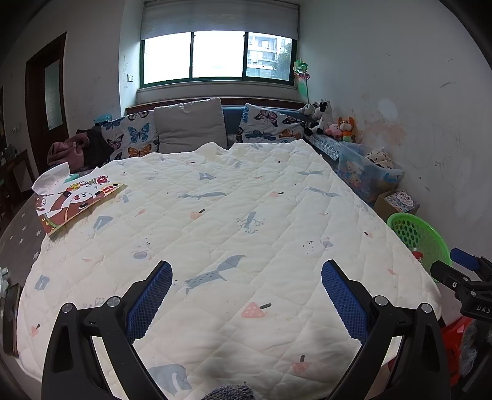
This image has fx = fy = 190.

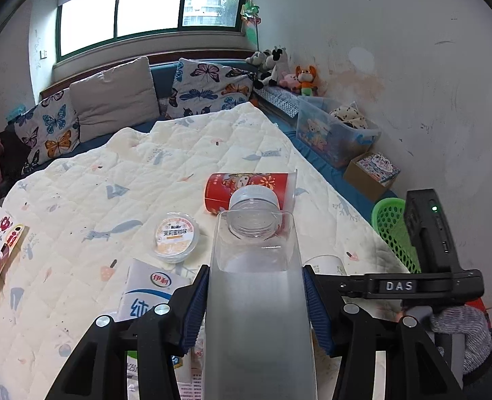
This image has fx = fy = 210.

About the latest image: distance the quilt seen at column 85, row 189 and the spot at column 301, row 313 Approximately 16.3 in.
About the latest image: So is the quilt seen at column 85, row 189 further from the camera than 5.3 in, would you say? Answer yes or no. Yes.
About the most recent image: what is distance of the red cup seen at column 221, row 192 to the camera Looks like 10.5 in.
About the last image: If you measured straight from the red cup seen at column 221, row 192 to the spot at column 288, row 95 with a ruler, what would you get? Just about 50.5 in.
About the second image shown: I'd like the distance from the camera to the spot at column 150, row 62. 53.3 in, roughly.
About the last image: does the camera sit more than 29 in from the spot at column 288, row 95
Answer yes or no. Yes.
